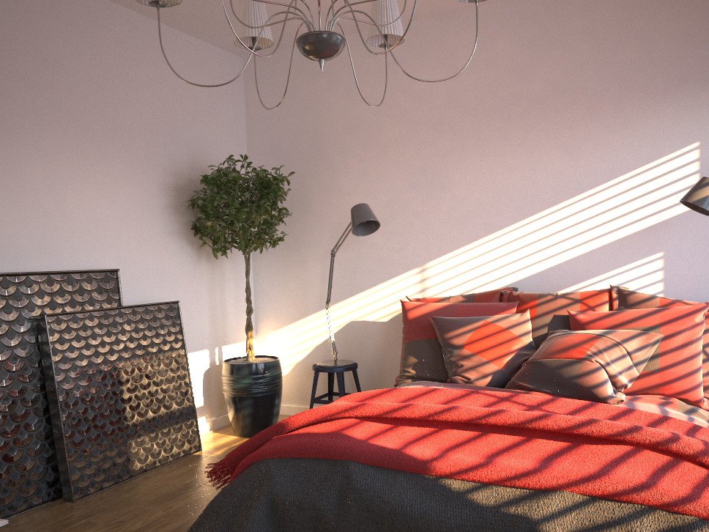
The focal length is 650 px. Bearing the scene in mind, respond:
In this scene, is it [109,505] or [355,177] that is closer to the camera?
[109,505]

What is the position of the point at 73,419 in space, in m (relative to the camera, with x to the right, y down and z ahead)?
(-1.53, 0.84, 3.51)

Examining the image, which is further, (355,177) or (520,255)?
(355,177)

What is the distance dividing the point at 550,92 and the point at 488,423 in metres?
2.61

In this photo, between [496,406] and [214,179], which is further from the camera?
[214,179]

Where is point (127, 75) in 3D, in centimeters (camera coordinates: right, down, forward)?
(-146, -122, 428)

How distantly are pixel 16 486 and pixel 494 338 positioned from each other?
8.77 ft

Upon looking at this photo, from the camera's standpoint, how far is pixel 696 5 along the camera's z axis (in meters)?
3.87

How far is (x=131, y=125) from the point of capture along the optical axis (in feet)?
14.1

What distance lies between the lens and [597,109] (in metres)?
4.14

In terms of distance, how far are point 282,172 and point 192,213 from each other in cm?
84

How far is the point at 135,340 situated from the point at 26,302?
717 mm

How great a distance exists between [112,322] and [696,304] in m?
3.40

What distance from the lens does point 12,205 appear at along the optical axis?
3.52 meters

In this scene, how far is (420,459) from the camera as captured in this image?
2.35 metres

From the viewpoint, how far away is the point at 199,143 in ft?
16.0

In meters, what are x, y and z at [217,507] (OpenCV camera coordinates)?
(-0.56, 0.98, 2.58)

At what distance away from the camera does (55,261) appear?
3.73 meters

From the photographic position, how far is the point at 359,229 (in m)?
4.31

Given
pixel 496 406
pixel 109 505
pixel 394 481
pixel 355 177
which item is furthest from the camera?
pixel 355 177

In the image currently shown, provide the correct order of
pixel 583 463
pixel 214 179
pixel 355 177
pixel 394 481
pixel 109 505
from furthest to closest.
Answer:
1. pixel 355 177
2. pixel 214 179
3. pixel 109 505
4. pixel 394 481
5. pixel 583 463

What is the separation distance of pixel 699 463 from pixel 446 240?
2.66 metres

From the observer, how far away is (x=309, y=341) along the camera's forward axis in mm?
5156
